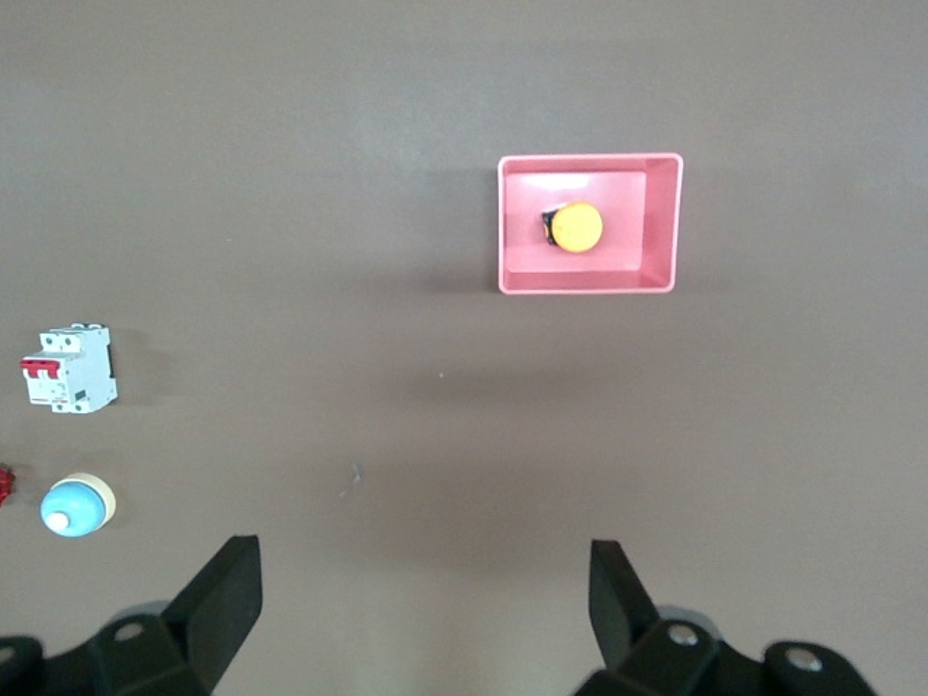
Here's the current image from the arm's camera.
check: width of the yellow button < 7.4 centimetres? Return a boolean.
True
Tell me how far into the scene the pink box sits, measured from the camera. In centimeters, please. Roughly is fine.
Its depth is about 51 centimetres.
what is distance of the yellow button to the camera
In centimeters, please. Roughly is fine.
Around 44 centimetres.
